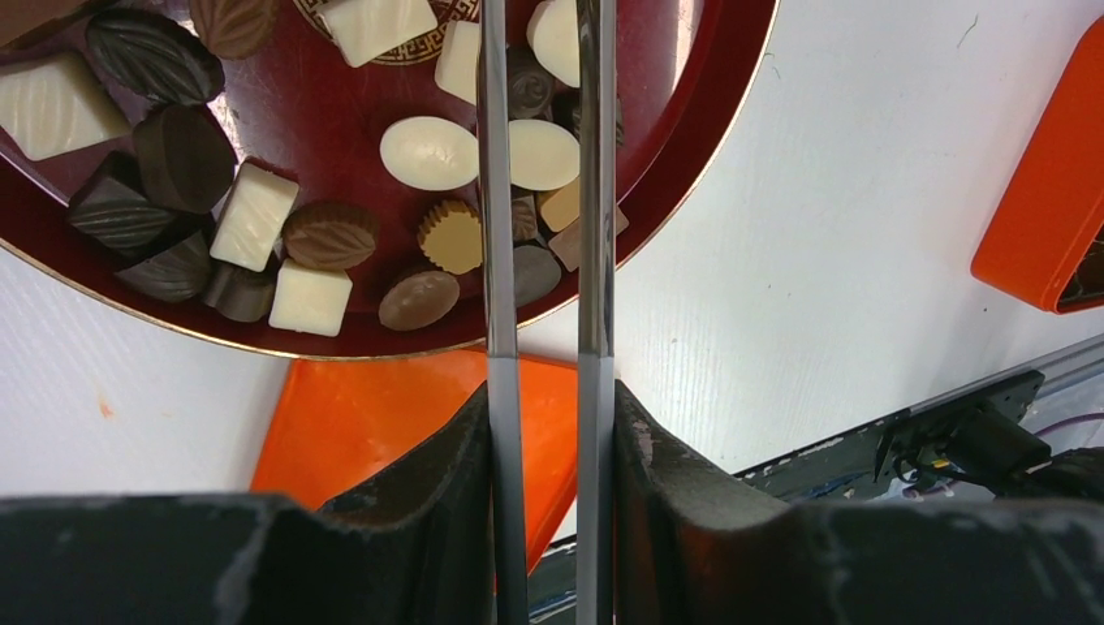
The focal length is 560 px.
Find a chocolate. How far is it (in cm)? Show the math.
Position in the image: (181, 146)
Opposite edges: (174, 106), (199, 212)
Size in the image = sqrt((199 - 174)^2 + (212 - 106)^2) = 109 px
Real size: about 3.4 cm
Distance from the camera = focal length * real size / size in the image = 560 * 3.4 / 109 = 17.5 cm
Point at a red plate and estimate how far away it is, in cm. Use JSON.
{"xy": [305, 111], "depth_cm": 20.4}
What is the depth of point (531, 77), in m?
0.212
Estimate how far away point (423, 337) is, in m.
0.250
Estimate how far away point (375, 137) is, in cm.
21.7
